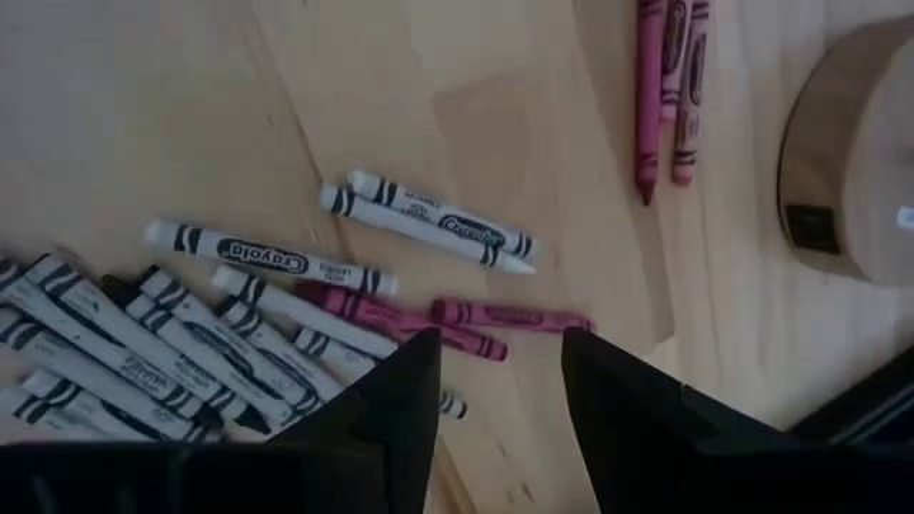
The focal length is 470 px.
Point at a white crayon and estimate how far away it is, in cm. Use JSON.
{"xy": [379, 190], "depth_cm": 16.5}
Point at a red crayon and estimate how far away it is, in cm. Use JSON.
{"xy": [452, 311], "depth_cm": 18.9}
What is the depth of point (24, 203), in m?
0.134
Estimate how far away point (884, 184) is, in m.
0.224
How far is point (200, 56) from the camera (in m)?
0.140
